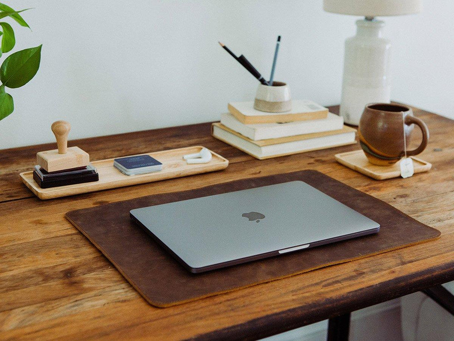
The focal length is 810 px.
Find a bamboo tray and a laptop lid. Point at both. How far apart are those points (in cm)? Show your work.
Bamboo tray: at (122, 180), depth ≈ 131.9 cm
Laptop lid: at (250, 224), depth ≈ 116.2 cm
Offset across the image ≈ 21.1 cm
Depth offset = 131.9 - 116.2 = 15.7 cm
Total distance = √(offset across the image² + depth offset²) = √(21.1² + 15.7²) = 26.3 cm
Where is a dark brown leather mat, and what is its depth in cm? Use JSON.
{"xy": [215, 282], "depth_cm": 105.3}
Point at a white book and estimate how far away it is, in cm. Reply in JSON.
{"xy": [286, 146], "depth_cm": 148.6}
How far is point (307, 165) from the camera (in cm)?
143.9
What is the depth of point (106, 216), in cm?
120.6
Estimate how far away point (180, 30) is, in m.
1.610
